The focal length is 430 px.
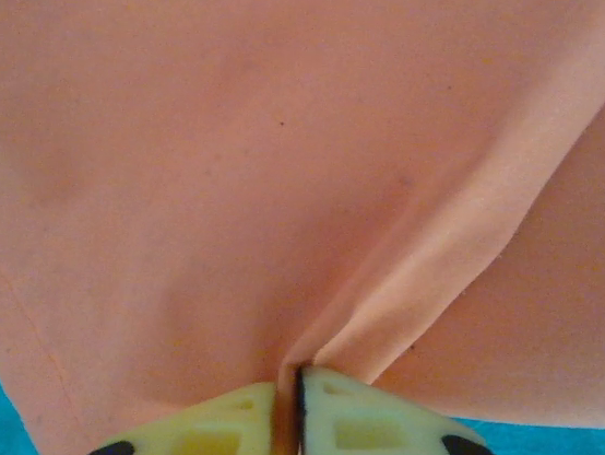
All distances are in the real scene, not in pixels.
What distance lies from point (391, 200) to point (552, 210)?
3.9 centimetres

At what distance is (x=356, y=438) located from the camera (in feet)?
0.233

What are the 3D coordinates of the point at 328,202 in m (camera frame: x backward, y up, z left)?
(-0.113, 0.006, -0.007)

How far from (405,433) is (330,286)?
5.0 cm

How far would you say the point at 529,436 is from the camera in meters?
0.126

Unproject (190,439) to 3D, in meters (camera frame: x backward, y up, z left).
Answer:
(-0.070, -0.035, 0.019)

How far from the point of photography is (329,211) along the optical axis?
113mm

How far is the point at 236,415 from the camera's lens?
0.072m

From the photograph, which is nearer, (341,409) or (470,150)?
(341,409)

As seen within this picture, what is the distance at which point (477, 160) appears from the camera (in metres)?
0.105

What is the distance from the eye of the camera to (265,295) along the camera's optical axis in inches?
4.62

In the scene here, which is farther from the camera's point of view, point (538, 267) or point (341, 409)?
point (538, 267)

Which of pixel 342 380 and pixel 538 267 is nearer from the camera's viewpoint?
pixel 342 380

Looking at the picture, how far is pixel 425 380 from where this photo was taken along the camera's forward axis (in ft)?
0.384

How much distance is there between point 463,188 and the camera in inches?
4.15

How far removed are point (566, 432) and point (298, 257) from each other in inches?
3.58

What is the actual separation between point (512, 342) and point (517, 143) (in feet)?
0.167
